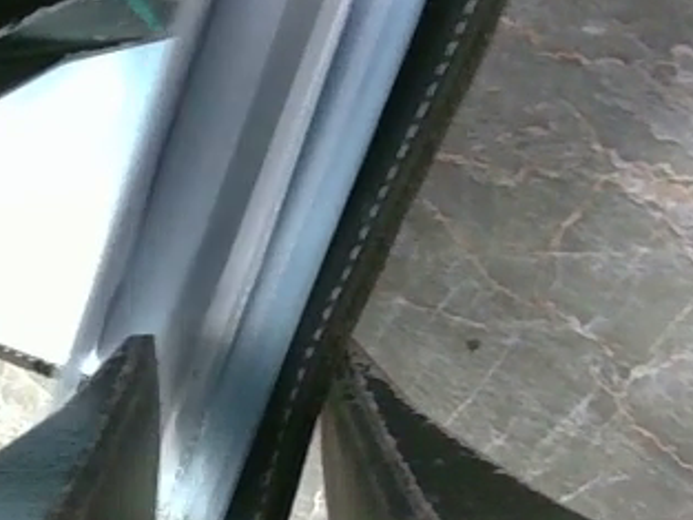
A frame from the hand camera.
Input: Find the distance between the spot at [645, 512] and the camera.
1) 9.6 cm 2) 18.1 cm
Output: 2
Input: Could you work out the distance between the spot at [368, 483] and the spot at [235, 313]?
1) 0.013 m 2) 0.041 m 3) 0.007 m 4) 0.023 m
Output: 2
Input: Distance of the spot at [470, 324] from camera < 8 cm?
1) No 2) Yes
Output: 1
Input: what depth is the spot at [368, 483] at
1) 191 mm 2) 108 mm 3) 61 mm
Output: 2
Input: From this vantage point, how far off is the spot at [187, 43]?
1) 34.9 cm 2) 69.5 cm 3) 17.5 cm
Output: 3
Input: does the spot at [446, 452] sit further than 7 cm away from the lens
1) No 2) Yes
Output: 2
